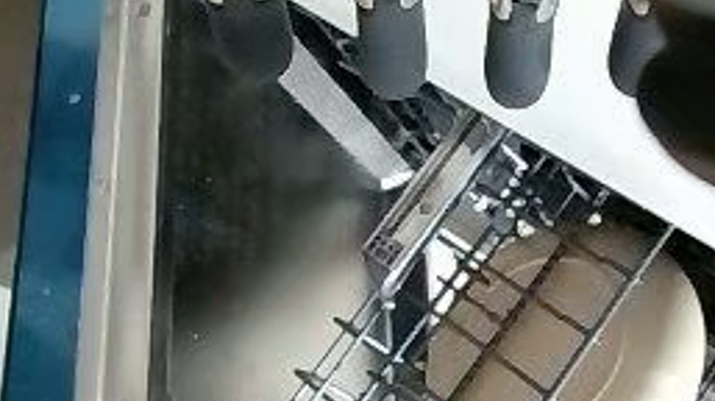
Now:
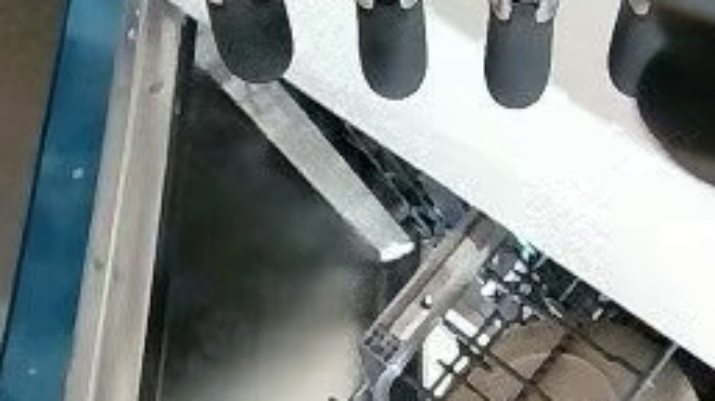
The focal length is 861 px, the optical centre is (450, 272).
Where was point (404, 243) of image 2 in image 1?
[404, 171]
